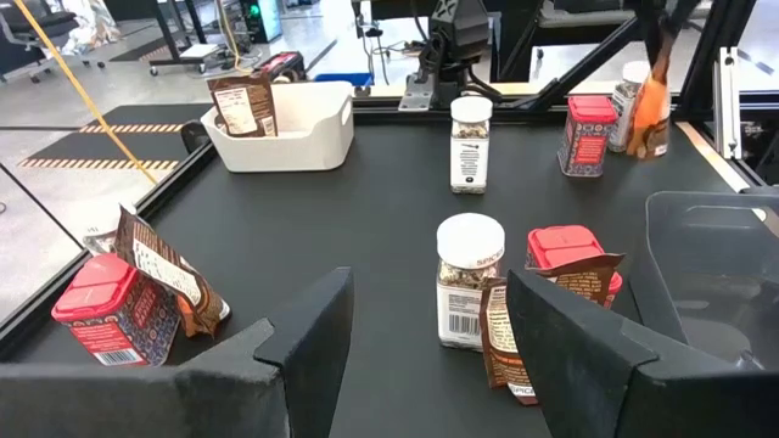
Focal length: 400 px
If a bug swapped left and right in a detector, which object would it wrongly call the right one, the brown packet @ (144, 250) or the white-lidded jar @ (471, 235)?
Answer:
the brown packet
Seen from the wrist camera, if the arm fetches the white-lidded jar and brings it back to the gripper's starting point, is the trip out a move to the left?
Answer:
no
